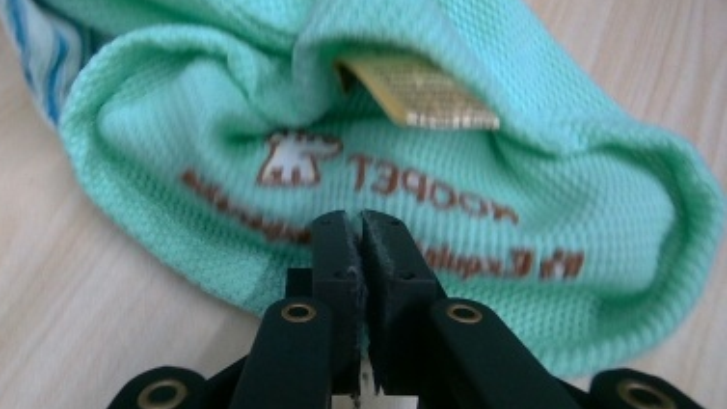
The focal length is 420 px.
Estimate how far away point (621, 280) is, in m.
0.10
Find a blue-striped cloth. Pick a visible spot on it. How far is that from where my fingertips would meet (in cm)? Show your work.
Where the fingertips would meet: pixel (354, 248), depth ≈ 11.4 cm
Blue-striped cloth: pixel (49, 53), depth ≈ 9.8 cm
Forward = object depth - fingertip depth = 9.8 - 11.4 = -1.6 cm
Right of the fingertips ≈ -7.3 cm
Down from the fingertips ≈ -4.7 cm
Distance = sqrt(forward^2 + right^2 + down^2) = sqrt((-1.6)^2 + (-7.3)^2 + (-4.7)^2) = 8.8 cm
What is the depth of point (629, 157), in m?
0.10
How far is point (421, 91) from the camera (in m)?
0.09
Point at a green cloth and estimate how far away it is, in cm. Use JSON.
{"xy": [560, 209], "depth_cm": 10.1}
